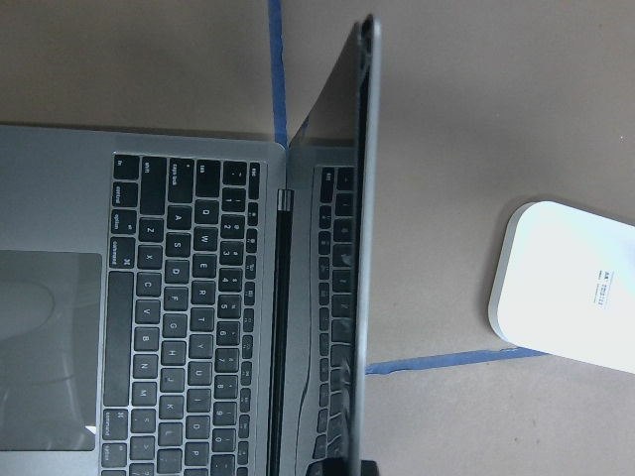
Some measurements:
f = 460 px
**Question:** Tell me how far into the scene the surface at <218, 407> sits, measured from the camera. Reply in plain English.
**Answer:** Close to 0.336 metres.

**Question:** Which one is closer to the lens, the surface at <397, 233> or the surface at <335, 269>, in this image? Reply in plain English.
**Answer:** Going with the surface at <335, 269>.

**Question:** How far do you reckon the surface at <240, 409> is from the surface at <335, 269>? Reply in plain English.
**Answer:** I'd say 0.230 metres.

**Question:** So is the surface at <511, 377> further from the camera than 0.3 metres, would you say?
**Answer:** yes

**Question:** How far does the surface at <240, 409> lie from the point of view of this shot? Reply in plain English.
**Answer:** It's 0.339 metres away.

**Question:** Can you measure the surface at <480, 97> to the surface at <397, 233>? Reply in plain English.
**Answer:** 0.133 metres

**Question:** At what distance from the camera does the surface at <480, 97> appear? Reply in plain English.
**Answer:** Depth: 0.381 metres.

